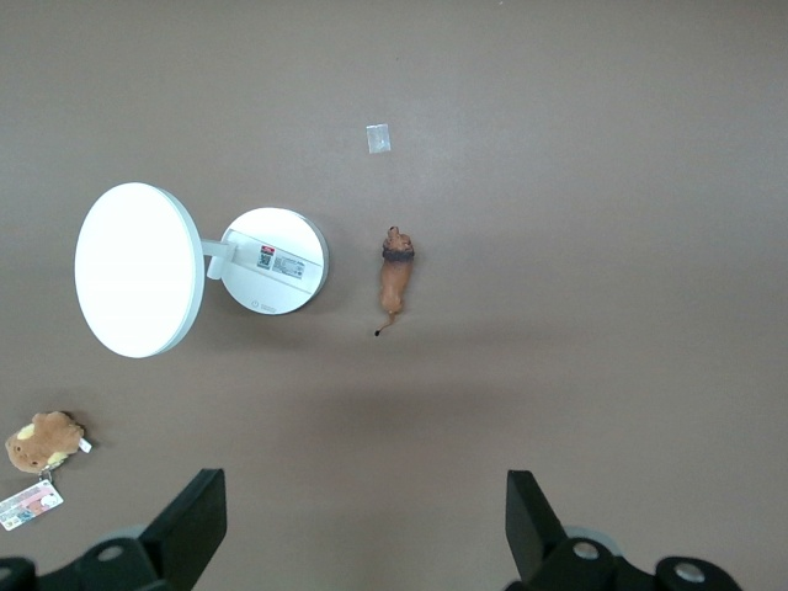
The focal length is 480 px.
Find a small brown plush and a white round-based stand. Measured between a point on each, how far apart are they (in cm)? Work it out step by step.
Small brown plush: at (42, 443), depth: about 56.1 cm
White round-based stand: at (140, 249), depth: about 31.4 cm
Gap across the image: about 32.4 cm
Depth gap = 56.1 - 31.4 = 24.7 cm
Total distance = sqrt(gap across the image^2 + depth gap^2) = sqrt(32.4^2 + 24.7^2) = 40.7 cm
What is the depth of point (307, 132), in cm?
53.2
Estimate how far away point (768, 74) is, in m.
0.511
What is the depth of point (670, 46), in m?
0.509
